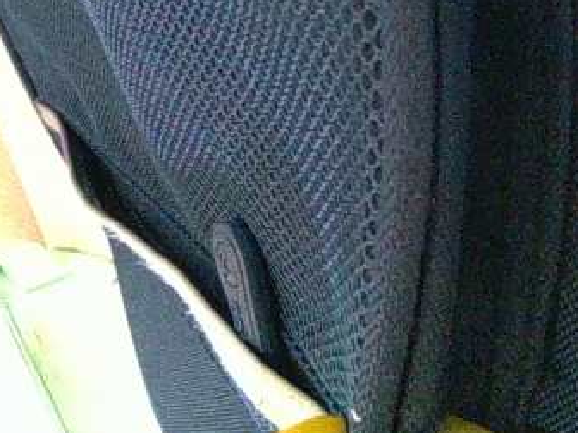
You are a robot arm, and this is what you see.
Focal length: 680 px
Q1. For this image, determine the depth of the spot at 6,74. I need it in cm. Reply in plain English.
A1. That's 60.3 cm.

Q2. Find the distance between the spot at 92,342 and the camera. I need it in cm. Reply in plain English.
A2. I'd say 50.2 cm.

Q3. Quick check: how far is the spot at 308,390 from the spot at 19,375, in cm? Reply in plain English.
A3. About 43.5 cm, straight-line.

